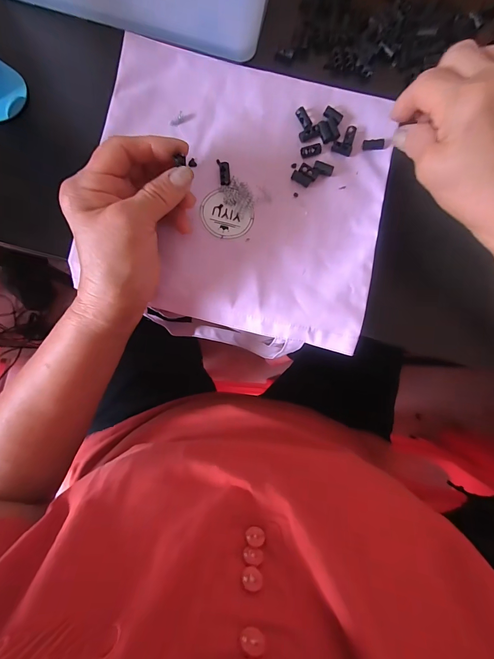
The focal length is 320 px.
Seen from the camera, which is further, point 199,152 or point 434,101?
point 199,152

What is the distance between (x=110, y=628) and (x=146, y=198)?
0.24 meters

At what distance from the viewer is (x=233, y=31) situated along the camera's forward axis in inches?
12.06

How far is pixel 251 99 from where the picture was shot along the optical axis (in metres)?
0.30

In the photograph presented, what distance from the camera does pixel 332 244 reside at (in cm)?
29.3

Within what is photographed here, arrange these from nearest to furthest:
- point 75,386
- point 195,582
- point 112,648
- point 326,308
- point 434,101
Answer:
point 112,648 < point 195,582 < point 434,101 < point 75,386 < point 326,308

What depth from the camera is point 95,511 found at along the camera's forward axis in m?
0.20

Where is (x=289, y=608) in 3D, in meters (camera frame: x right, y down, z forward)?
(0.022, 0.148, 0.170)

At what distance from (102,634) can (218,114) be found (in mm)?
375

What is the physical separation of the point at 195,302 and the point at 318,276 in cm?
11.5

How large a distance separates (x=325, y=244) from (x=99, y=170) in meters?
0.19

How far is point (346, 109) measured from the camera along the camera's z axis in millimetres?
301

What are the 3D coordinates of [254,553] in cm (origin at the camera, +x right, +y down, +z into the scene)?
(0.5, 13.5, 19.3)

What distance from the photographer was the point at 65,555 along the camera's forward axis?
176 mm

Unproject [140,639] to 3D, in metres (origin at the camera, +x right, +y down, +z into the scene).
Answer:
(-0.049, 0.141, 0.145)

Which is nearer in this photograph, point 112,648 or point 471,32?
point 112,648

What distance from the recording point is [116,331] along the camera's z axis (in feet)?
0.81

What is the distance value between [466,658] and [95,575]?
0.19 metres

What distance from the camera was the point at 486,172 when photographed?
199 mm

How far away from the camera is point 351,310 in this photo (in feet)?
0.92

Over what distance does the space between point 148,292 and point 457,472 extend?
92.7 cm

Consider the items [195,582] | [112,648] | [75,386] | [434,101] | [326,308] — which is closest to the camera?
[112,648]

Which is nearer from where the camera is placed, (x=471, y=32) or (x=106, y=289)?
(x=106, y=289)
